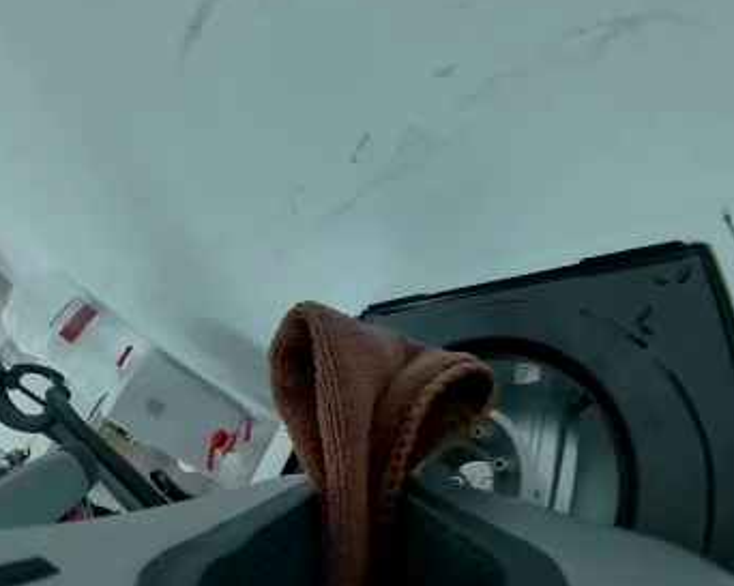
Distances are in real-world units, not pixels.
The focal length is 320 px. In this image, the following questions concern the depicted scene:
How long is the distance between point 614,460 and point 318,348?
10.7cm

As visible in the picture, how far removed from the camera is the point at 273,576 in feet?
0.199

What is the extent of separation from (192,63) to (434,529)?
28.5cm

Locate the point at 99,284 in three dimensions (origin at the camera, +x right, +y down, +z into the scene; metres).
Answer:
(-0.742, -0.036, 0.748)

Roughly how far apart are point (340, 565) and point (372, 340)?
0.069m

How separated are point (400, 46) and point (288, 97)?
0.079 meters

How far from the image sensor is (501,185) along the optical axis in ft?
0.593

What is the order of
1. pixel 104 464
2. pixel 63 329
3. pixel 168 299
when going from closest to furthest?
pixel 104 464 < pixel 168 299 < pixel 63 329

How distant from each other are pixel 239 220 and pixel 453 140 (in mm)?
218

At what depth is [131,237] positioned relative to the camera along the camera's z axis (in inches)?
16.98

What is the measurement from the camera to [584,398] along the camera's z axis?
108 millimetres

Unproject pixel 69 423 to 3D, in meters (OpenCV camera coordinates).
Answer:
(-0.483, 0.204, 0.385)

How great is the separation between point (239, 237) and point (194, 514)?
299 millimetres

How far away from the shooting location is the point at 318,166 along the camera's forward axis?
0.222 m

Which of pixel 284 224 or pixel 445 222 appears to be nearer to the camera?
pixel 445 222

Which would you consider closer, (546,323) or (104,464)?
(546,323)

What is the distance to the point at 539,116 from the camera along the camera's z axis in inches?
5.64

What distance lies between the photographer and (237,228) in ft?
1.029

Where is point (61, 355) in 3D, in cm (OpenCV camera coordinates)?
(-101.8, 18.9, 81.9)

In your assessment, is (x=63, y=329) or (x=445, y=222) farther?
(x=63, y=329)

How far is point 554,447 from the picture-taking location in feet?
0.342

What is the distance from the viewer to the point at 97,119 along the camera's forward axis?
0.840 ft

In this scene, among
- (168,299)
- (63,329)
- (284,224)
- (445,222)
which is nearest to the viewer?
(445,222)
